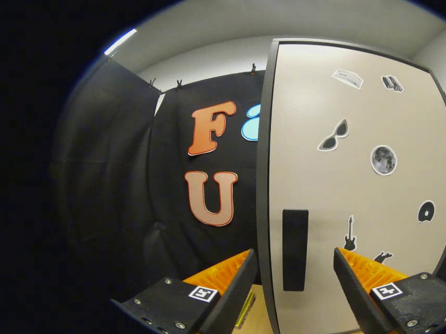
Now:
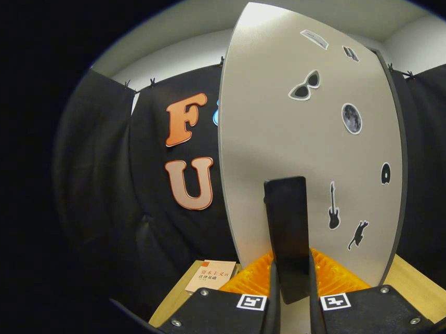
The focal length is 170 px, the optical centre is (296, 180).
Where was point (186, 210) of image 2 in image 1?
[203, 224]
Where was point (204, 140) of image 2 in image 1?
[230, 153]
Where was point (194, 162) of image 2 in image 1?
[216, 176]
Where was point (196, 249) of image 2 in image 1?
[206, 261]
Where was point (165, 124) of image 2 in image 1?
[189, 131]
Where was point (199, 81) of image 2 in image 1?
[229, 88]
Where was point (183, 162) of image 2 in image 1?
[204, 174]
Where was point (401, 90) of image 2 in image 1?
hidden
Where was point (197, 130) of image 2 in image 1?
[223, 141]
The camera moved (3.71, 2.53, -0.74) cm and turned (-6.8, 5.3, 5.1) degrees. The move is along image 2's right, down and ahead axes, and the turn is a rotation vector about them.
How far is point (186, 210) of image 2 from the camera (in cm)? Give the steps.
Match in image 1: (203, 224)
Lens distortion: too large to triangulate
Estimated depth ≈ 65.7 cm
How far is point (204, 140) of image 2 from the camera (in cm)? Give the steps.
Match in image 1: (230, 153)
Lens distortion: too large to triangulate
Estimated depth ≈ 63.0 cm
